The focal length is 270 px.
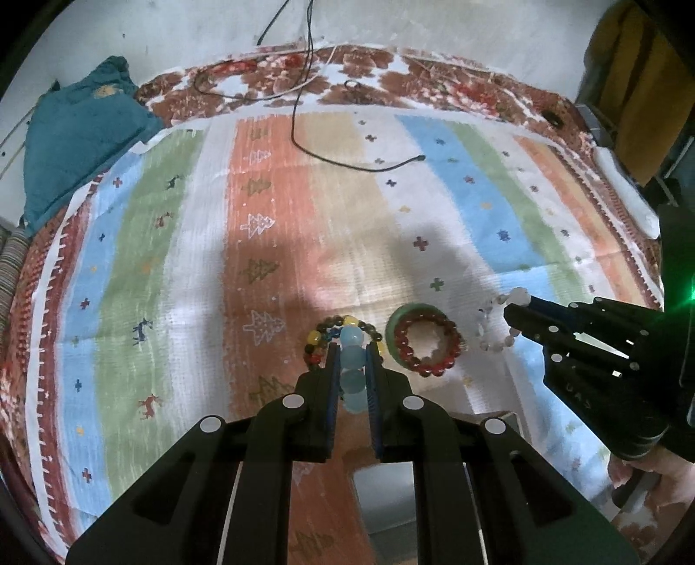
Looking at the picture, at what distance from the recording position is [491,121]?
0.552m

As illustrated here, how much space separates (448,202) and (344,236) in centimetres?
16.9

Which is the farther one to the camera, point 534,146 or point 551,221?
point 534,146

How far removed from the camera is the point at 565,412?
22.8 centimetres

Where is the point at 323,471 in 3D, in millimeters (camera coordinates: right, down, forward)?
(-25, 160, 191)

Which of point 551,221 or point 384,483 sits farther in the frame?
point 551,221

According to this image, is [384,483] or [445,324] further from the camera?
[445,324]

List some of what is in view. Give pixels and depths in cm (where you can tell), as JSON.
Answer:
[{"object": "green bangle", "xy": [398, 324]}, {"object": "dark red bead bracelet", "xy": [430, 346]}, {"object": "pale blue bead bracelet", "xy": [352, 348]}, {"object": "teal cushion", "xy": [83, 126]}, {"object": "black cable", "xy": [373, 170]}, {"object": "striped cloth", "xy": [304, 217], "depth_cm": 31.7}]

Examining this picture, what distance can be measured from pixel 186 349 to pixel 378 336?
7.70 inches

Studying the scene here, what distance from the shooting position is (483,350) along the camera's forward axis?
10.34 inches

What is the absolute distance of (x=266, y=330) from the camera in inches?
9.78

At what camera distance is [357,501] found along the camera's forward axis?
13.6cm

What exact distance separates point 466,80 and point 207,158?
0.766 meters

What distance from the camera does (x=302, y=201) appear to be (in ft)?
1.079

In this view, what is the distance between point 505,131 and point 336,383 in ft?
2.473

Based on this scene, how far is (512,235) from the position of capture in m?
0.345

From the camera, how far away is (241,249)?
0.935 ft

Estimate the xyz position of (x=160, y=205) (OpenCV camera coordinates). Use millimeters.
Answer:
(-279, -119, 303)
